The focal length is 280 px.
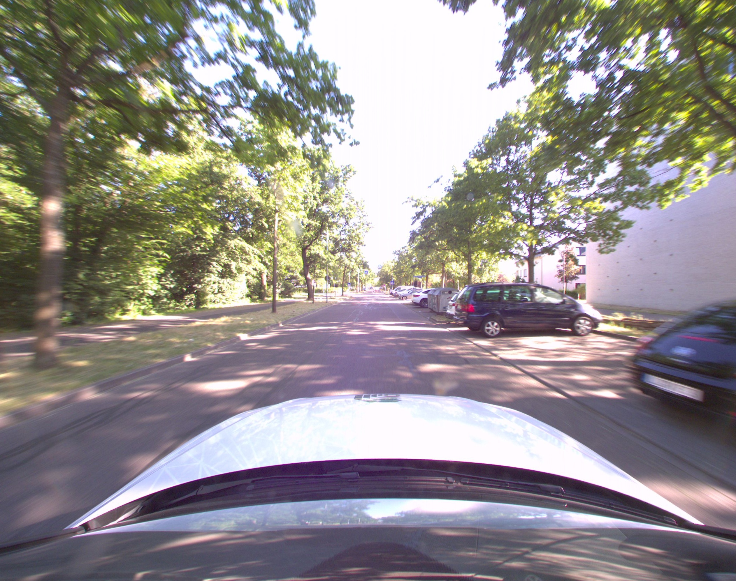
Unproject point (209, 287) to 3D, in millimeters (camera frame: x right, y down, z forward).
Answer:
(-11876, -228, 21431)

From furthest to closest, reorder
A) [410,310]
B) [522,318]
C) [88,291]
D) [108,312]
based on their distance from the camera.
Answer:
[410,310]
[108,312]
[88,291]
[522,318]

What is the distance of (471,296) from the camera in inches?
357

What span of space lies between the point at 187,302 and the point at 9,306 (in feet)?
48.5

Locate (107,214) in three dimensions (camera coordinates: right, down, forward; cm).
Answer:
(-956, -276, 1058)

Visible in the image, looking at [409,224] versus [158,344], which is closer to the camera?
[158,344]

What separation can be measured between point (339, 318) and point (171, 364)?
29.9 ft

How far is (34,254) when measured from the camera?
12275 mm

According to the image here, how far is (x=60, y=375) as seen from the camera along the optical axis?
5022mm

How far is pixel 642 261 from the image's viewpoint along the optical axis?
2071cm

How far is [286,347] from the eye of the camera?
313 inches

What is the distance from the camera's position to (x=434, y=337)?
28.9 ft

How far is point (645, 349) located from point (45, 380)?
29.1 ft

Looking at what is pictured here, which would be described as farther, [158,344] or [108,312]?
[108,312]

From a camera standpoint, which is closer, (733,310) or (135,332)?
(733,310)

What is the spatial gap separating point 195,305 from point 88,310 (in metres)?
11.4

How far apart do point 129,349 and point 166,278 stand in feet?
44.4

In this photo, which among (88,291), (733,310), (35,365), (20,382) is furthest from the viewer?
(88,291)

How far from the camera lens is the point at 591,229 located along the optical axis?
1342 cm

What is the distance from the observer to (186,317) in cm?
1478

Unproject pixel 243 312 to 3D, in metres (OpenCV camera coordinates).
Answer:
(-7.44, 1.32, 17.15)

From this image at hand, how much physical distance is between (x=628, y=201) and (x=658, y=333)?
14.6m

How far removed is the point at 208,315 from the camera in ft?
52.5
